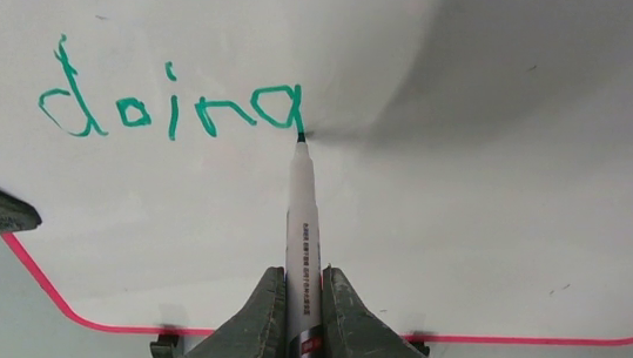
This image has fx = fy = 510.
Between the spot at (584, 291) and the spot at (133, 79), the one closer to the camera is the spot at (133, 79).
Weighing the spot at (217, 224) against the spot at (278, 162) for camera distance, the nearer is the spot at (278, 162).
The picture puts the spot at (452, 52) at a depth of 16 centimeters.
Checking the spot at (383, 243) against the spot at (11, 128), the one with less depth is the spot at (11, 128).
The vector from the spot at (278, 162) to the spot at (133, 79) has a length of 6 centimeters.
